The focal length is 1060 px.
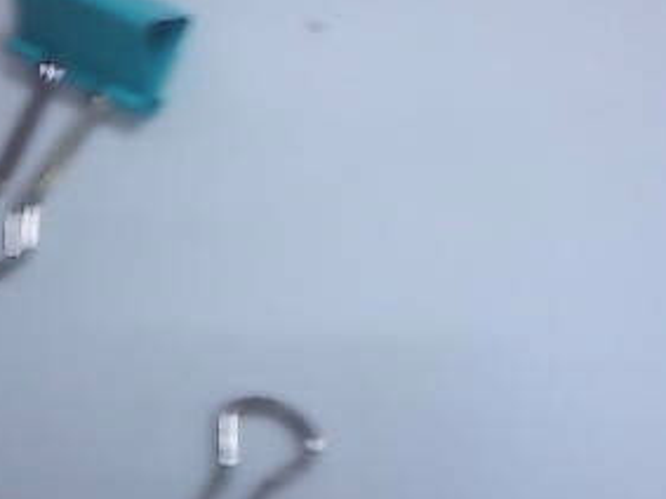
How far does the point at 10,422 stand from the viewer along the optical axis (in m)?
0.143

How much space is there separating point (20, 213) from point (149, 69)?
2.7 centimetres

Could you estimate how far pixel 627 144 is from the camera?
147mm

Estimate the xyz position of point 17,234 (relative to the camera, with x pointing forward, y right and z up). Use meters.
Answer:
(0.151, -0.045, 0.002)

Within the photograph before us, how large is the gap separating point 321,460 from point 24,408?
1.63 inches

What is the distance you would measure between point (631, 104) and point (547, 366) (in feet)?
0.127

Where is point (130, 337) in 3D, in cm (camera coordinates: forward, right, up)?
(14.5, -2.8, -1.2)

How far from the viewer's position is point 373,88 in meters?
0.154

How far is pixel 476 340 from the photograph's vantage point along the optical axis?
0.140 meters

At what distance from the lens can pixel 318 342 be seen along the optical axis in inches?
5.59

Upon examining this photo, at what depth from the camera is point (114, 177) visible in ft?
0.504

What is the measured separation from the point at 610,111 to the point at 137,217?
6.7 cm

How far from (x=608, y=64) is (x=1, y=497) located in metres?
0.102

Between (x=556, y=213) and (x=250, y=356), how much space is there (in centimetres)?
4.5

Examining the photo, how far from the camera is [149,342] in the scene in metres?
0.145

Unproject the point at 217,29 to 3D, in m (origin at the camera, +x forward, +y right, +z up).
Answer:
(0.160, -0.017, 0.032)

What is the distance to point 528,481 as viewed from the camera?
5.24 inches

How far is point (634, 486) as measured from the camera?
0.432ft
